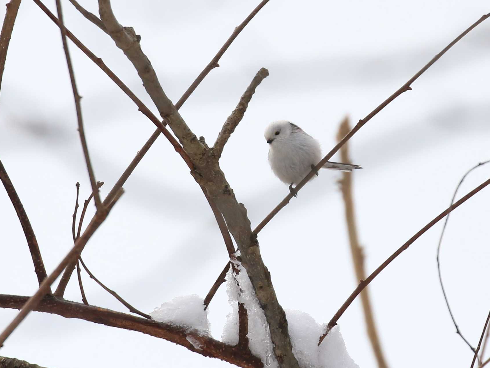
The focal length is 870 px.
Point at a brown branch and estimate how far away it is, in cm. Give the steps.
Location: (238, 112)
Edges: (214, 153), (264, 69)
Span in the image = √((264 - 214)² + (153 - 69)²) = 98 px
Physical span ≈ 9.5 cm
Depth = focal length × physical span / span in the image = 870 × 9.5 / 98 = 84.3 cm
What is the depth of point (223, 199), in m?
0.77
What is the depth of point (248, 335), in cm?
84.1
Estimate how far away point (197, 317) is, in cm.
84.7
